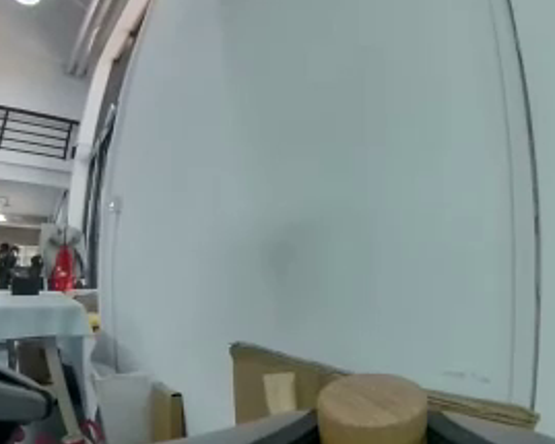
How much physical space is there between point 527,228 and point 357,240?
0.253 m

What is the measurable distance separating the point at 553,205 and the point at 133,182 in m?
1.732

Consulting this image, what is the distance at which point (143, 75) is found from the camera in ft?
6.540

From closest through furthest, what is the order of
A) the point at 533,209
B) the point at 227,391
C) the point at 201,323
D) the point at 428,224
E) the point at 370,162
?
the point at 533,209 → the point at 428,224 → the point at 370,162 → the point at 227,391 → the point at 201,323

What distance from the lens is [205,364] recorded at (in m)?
0.825

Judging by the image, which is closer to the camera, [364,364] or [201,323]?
[364,364]

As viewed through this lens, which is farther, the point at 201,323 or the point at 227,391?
the point at 201,323

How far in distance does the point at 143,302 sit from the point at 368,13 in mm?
1265

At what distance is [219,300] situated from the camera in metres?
0.785

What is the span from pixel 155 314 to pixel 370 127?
102.8 cm

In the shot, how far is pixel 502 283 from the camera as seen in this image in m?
0.292

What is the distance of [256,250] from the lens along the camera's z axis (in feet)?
2.238

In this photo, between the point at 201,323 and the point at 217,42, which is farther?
the point at 217,42

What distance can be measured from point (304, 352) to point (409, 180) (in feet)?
1.138

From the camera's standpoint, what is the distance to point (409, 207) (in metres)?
0.411

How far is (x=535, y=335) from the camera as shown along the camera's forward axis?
24.1 centimetres

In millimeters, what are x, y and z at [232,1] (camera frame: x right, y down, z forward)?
(-209, -804, 1094)

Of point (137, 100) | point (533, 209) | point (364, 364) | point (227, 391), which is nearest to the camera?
point (533, 209)

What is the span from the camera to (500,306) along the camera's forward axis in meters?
0.289

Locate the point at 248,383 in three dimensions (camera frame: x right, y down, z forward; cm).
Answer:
(-7.6, 33.4, 62.5)

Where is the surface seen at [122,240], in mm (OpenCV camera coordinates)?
(-818, 81, 1683)

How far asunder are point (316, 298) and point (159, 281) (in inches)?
31.41

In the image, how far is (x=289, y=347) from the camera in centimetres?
56.3
